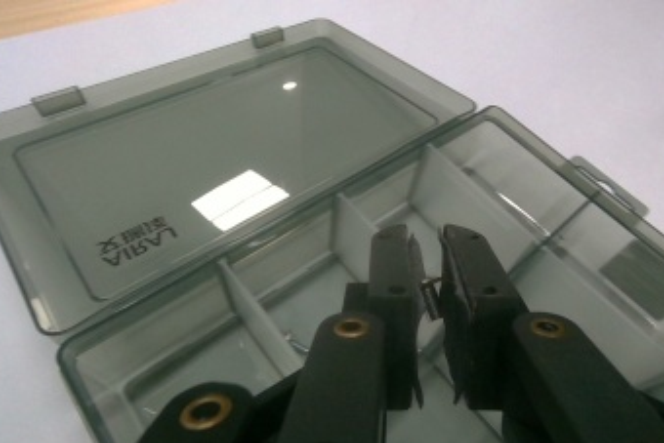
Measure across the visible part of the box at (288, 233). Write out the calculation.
Actual size ~ 25.8 cm
Opposite edges: (12, 266), (627, 194)
Size in the image = sqrt((627 - 12)**2 + (266 - 194)**2) = 619 px
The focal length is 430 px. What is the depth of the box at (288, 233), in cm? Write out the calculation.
Depth = focal length * actual size / size in the image = 430 * 25.8 / 619 = 17.9 cm
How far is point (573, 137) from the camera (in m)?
0.268
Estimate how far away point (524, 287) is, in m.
0.180
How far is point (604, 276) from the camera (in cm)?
20.4
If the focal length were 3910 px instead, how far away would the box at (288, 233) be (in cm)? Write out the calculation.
Depth = focal length * actual size / size in the image = 3910 * 25.8 / 619 = 163.0 cm
